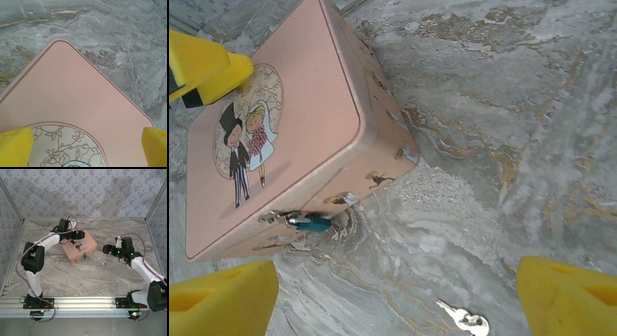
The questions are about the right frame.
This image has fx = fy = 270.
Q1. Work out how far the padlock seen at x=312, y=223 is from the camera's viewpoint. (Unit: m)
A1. 0.257 meters.

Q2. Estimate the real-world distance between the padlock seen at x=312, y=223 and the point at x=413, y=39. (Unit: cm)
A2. 21.5 centimeters.

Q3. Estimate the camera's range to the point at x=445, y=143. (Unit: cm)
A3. 24.2 centimeters.

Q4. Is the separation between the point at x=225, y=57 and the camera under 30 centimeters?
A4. Yes.

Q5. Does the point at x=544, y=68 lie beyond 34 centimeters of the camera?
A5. No.

